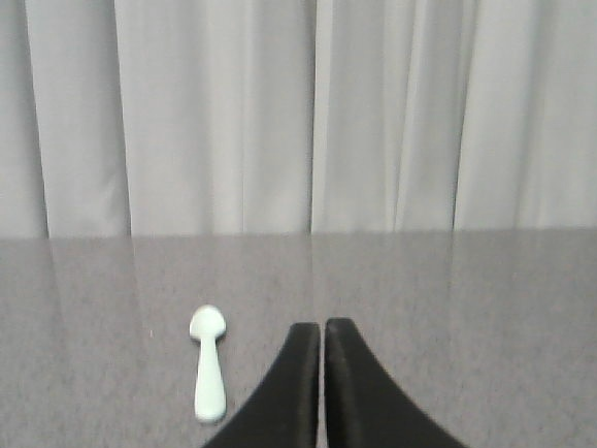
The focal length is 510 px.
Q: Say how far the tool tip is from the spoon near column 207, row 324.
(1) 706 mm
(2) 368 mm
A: 2
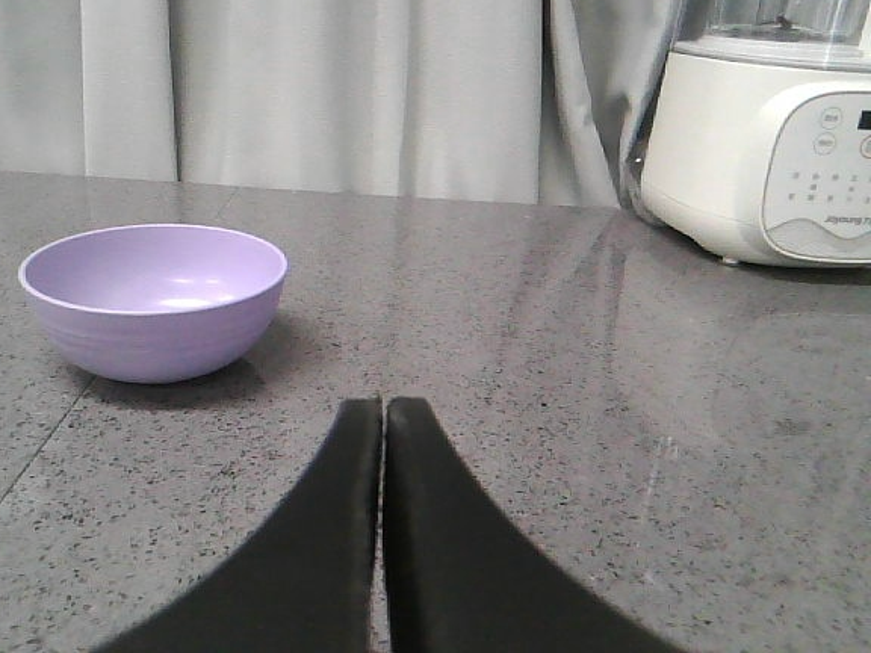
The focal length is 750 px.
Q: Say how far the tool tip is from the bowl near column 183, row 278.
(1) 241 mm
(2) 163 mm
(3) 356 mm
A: 3
